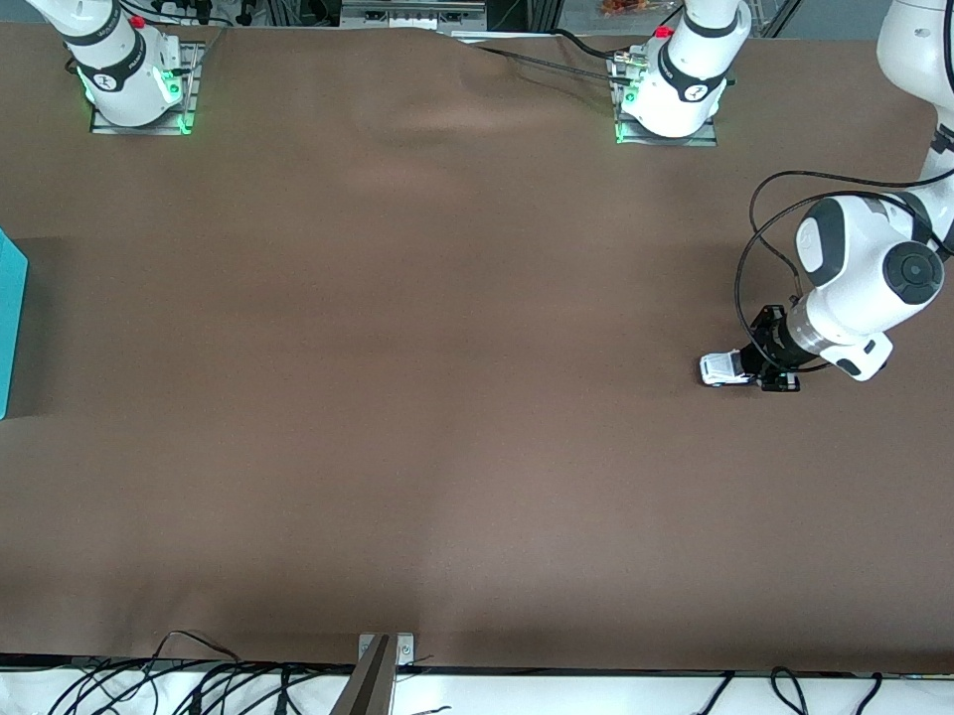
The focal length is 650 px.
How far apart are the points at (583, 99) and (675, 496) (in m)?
0.767
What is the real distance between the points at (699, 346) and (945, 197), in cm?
40.6
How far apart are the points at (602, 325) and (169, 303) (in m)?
0.758
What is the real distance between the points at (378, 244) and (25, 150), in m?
0.708
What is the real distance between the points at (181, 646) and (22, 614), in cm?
24.9
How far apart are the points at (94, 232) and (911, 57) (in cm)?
119.6
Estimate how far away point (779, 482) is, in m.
1.040
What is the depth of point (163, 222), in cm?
118.7
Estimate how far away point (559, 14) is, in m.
2.057
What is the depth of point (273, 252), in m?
1.168
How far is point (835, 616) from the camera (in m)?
0.978
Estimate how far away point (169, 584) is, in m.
0.986
